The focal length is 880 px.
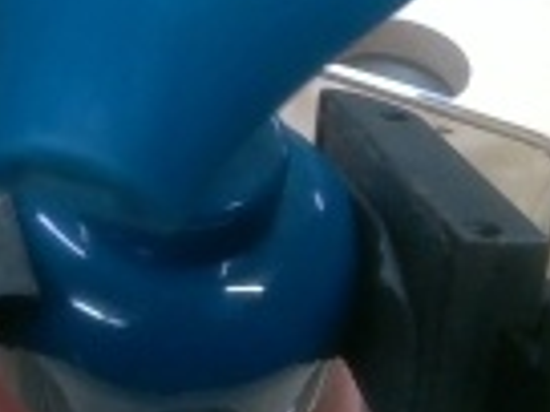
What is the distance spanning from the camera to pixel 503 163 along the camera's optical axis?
20.1 cm

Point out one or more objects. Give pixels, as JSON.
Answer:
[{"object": "blue cap", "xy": [208, 18]}]

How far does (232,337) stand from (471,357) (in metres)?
0.020

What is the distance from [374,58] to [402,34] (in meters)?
0.014

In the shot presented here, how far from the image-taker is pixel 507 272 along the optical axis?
0.255ft

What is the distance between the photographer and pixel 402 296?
8.3 cm

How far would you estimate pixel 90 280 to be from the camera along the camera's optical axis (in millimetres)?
73

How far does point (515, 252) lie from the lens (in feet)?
0.253

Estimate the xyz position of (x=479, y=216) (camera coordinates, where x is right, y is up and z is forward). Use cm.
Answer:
(1.6, -0.1, 8.0)

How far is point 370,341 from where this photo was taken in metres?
0.087

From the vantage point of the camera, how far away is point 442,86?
1.125ft

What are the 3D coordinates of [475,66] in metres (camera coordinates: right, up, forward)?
(0.069, 0.050, 0.330)

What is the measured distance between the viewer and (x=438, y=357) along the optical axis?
0.262ft
